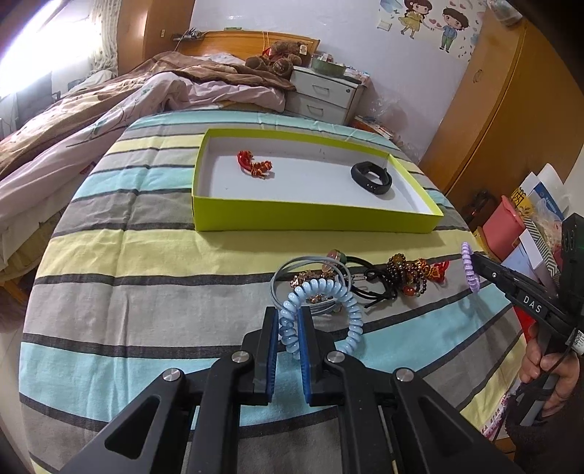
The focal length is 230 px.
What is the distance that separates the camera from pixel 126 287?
127 millimetres

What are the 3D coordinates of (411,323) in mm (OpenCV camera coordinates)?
(103, 58, 164)

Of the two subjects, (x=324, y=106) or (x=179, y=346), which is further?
(x=324, y=106)

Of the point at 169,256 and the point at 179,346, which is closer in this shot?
the point at 179,346

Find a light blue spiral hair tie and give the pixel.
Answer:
(349, 303)

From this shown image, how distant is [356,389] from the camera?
58 mm

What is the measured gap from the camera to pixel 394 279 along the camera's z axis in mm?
176

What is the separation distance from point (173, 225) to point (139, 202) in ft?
0.174

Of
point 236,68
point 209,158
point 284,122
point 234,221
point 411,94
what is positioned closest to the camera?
point 234,221

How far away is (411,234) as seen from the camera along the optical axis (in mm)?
241

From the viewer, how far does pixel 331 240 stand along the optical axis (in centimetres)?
20.1

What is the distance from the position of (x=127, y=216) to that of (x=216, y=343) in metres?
0.139

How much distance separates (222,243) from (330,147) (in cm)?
22.0

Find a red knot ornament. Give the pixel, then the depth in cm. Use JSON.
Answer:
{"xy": [254, 166], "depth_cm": 23.6}

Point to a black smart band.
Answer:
[371,178]

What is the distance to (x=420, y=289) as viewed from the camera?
168 mm

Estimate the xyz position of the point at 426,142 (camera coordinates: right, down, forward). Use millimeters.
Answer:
(1043, -865, 1323)

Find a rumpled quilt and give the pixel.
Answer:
(110, 120)

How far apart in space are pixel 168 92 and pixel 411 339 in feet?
2.880

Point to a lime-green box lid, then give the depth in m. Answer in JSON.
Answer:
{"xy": [314, 219], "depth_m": 0.189}

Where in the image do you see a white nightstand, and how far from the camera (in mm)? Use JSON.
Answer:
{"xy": [325, 97], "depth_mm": 1046}

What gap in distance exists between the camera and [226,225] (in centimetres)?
17.4

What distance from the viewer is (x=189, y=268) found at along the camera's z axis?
151 mm
